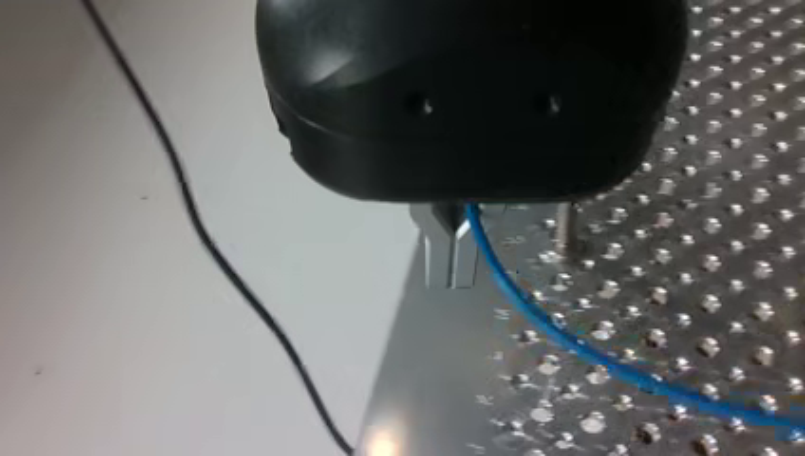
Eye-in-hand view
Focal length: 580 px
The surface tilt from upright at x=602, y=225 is 89°.
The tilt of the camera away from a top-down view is 35°.
